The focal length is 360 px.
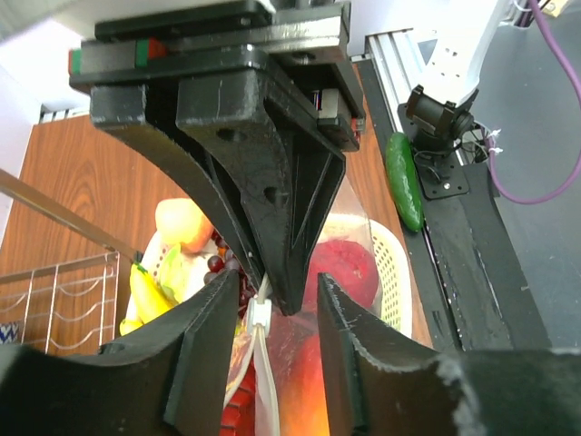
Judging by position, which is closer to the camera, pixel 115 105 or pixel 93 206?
pixel 115 105

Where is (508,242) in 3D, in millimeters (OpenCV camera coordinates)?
(316, 31, 521)

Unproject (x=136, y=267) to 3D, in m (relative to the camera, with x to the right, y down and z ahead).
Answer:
(-0.197, 0.057, 0.434)

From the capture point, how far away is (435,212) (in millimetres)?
557

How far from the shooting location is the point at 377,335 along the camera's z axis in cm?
8.2

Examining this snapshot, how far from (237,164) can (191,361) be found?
56 millimetres

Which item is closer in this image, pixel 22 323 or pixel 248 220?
pixel 248 220

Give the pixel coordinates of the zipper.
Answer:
(264, 363)

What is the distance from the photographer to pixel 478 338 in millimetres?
474

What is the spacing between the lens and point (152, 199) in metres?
0.640

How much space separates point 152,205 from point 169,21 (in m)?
0.592

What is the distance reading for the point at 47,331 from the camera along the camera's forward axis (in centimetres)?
52.0

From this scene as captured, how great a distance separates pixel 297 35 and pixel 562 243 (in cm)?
58.2

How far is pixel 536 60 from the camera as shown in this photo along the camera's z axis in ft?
2.156

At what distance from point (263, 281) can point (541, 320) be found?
1.576 ft

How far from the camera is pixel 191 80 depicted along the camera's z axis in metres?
0.087

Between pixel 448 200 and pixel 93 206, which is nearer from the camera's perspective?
pixel 448 200

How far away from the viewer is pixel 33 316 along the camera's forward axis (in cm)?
53.1
